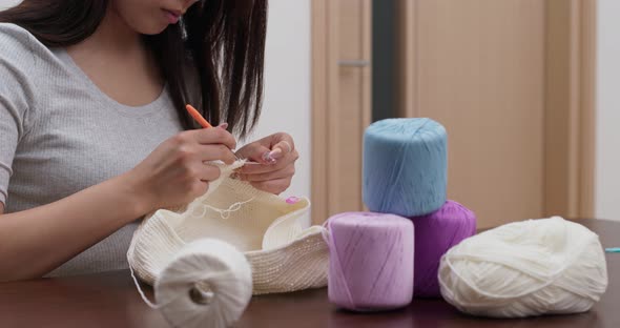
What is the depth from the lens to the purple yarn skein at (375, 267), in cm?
118.3
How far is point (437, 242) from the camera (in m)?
1.24
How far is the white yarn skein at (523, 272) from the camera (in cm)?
118.1
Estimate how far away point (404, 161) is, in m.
1.21
